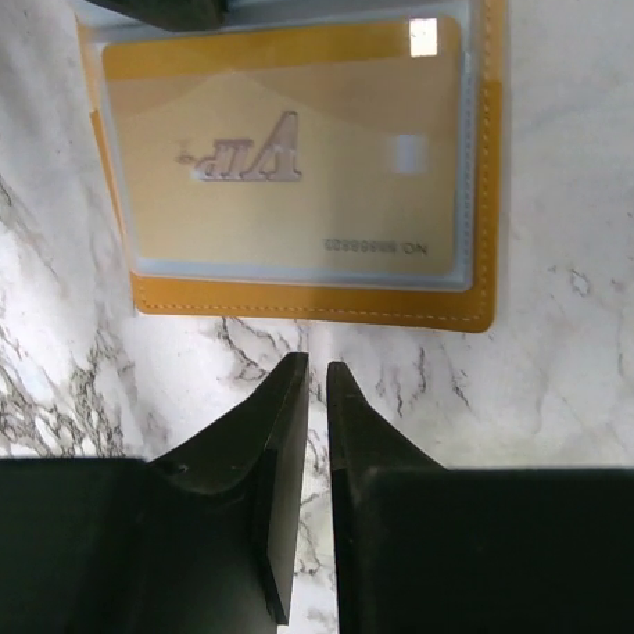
A gripper closing on the gold card at x=287, y=154 needs an opening of about 59mm.
